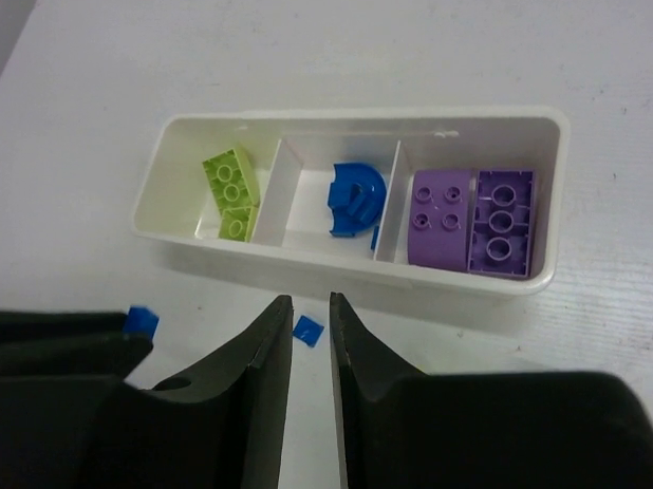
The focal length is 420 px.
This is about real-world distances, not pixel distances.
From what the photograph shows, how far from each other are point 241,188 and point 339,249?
0.10 metres

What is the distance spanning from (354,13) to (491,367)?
0.31m

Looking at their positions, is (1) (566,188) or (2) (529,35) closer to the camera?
(1) (566,188)

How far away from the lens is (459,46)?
31.2 centimetres

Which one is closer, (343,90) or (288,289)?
(288,289)

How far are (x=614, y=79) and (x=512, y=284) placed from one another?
17.2 centimetres

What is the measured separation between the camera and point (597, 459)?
0.03m

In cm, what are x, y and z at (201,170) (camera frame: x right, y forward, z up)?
(-10.5, 35.0, 6.2)

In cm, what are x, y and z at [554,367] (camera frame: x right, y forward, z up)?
(12.6, 22.8, -6.8)

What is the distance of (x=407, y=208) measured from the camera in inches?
11.07

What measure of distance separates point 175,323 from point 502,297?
24.3 centimetres

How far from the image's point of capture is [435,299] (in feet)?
0.86

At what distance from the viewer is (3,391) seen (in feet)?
0.11

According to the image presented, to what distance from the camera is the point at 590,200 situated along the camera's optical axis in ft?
0.81

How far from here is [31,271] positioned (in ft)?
1.39

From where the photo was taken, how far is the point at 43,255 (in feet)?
1.39

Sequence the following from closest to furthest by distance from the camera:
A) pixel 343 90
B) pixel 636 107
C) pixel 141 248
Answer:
pixel 636 107 < pixel 343 90 < pixel 141 248

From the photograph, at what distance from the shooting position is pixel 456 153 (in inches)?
10.06

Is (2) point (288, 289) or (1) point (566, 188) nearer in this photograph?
(1) point (566, 188)

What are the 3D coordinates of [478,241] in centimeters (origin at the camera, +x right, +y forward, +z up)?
(8.7, 23.9, 0.2)

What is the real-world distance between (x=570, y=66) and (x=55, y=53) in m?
0.59

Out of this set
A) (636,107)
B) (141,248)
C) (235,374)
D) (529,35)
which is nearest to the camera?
(235,374)

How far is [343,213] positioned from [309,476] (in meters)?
0.17
